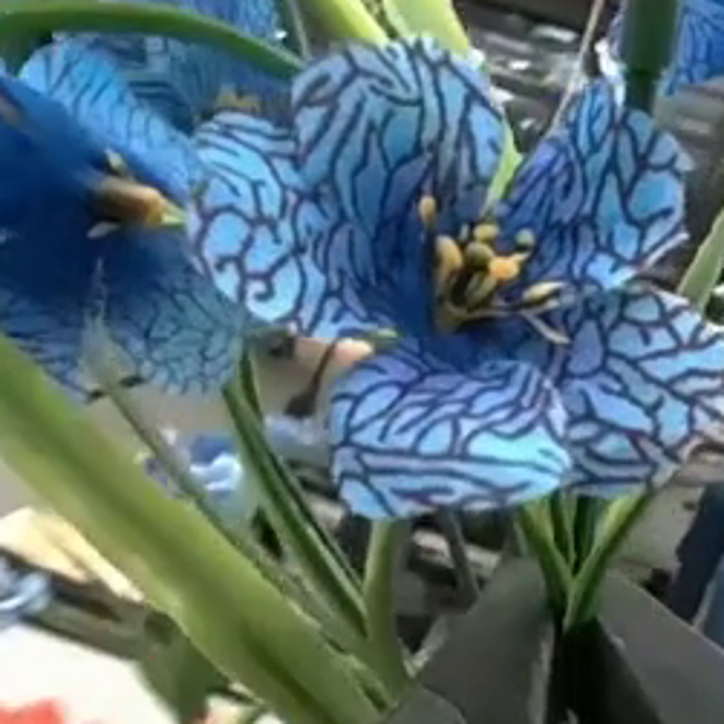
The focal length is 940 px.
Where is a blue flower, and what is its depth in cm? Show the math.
Location: (535, 336)
Endpoints: (397, 43), (516, 501)
Span in pixels = √((516 − 397)² + (501 − 43)²) = 473 px
True span ≈ 4.4 cm
Depth = focal length × true span / span in pixels = 940 × 4.4 / 473 = 8.7 cm
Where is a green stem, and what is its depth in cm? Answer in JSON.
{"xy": [240, 618], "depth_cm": 10.1}
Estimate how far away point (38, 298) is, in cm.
10.5
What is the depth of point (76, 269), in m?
0.106
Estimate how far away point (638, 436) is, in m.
0.085
